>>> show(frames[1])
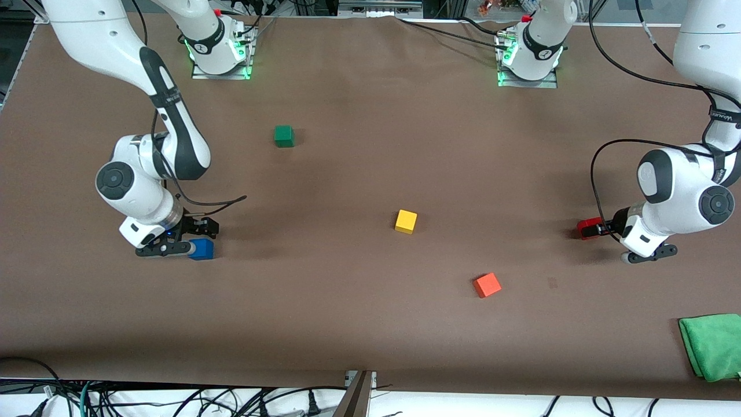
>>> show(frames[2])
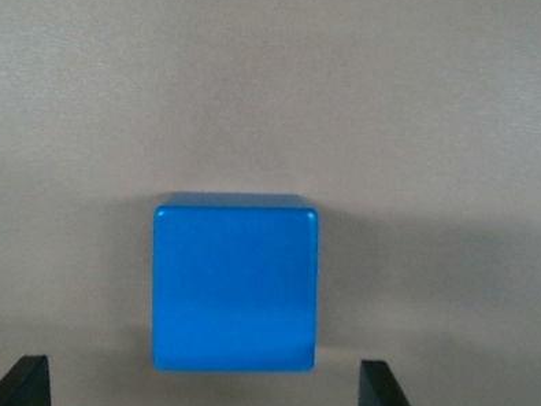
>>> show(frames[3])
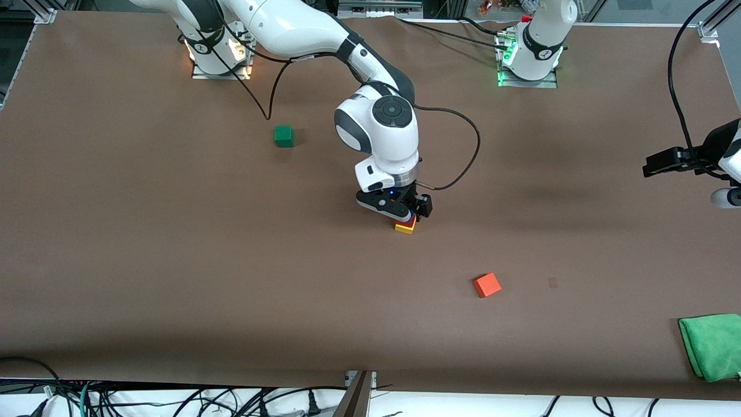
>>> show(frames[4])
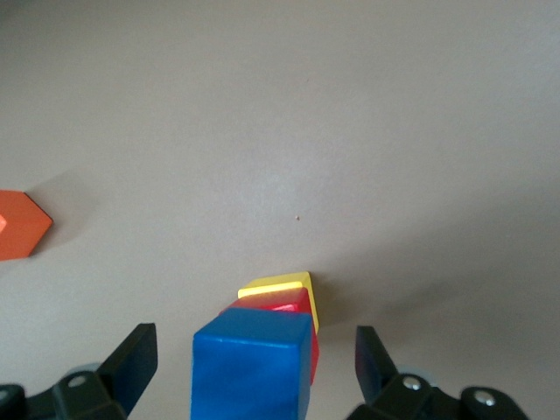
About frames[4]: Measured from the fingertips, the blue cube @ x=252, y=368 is 2 centimeters away.
